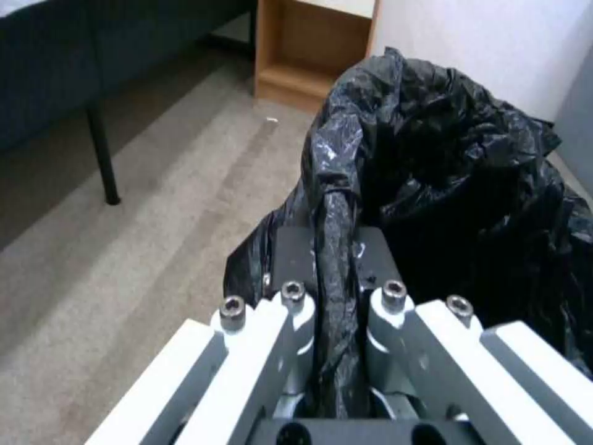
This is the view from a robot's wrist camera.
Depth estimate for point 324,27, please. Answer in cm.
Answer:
127.9cm
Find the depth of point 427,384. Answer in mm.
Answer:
77mm
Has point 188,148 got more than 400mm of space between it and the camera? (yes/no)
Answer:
yes
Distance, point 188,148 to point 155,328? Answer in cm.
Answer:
47.6cm
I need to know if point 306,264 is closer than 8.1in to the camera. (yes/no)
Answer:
yes
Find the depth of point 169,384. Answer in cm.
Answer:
6.8cm
